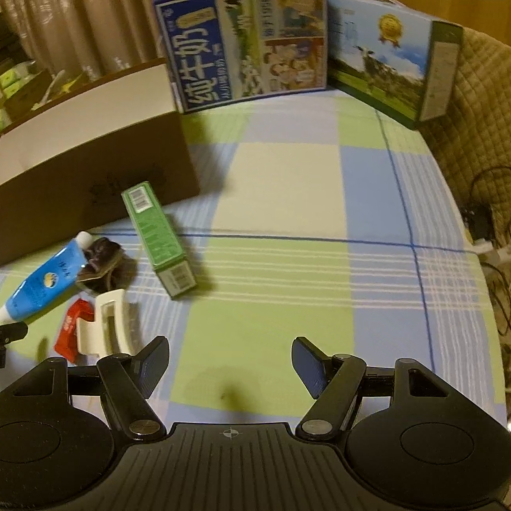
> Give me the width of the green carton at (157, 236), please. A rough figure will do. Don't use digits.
Three centimetres
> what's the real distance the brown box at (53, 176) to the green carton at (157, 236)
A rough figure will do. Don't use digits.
Fifteen centimetres
